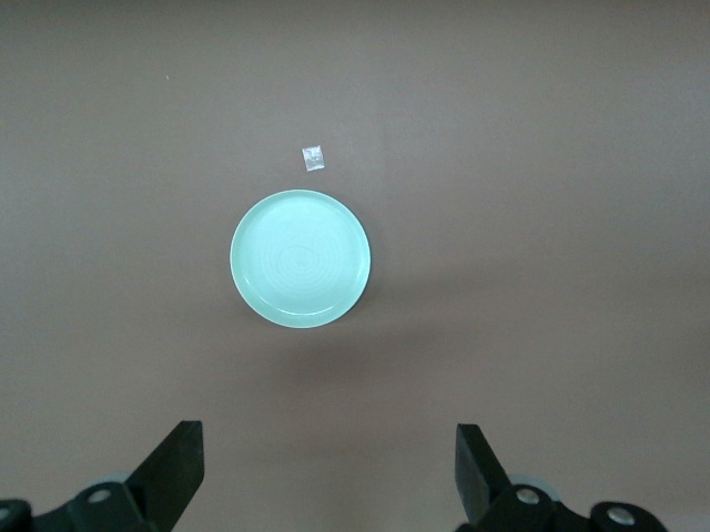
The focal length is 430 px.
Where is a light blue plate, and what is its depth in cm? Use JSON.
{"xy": [300, 255], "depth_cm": 58.4}
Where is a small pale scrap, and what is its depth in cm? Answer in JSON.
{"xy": [312, 154], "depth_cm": 56.6}
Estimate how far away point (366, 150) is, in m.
0.567
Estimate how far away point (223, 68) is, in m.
0.546
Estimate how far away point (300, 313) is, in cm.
59.4
